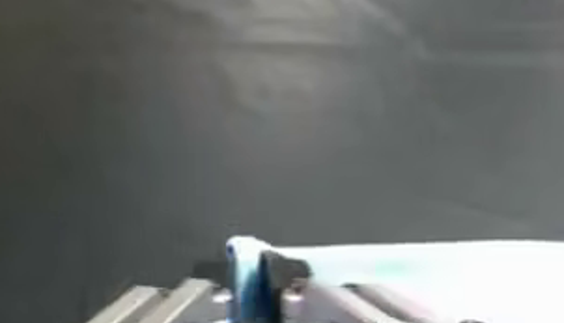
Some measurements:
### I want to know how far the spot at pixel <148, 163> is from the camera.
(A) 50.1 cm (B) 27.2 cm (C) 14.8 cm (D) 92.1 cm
B

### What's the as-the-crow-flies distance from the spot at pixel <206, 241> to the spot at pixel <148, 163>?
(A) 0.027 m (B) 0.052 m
B

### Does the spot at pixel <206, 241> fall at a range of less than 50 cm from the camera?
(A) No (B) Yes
B

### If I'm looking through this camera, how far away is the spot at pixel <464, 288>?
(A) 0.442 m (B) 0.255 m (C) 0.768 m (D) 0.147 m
B

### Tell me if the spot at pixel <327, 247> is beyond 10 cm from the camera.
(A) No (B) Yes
B

